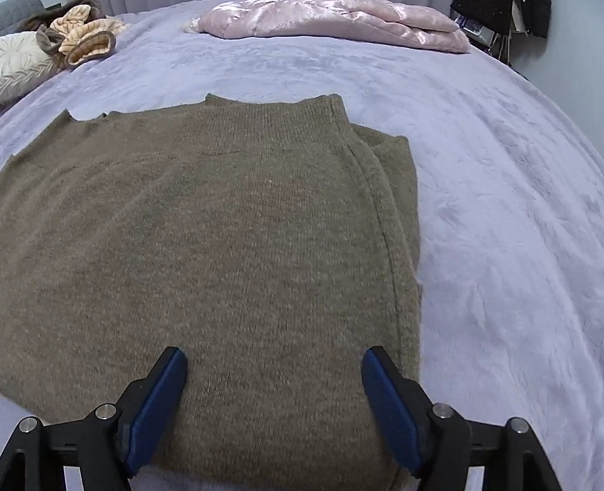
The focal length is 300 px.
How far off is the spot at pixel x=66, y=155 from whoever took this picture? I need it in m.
~0.222 metres
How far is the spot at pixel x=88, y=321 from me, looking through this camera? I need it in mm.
~111 millimetres
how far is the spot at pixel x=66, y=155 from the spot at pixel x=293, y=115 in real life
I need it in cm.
~23.4 centimetres
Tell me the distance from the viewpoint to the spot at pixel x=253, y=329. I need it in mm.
~116 millimetres
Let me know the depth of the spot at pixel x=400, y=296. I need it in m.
~0.125 metres
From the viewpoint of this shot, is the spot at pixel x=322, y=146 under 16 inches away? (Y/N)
Y
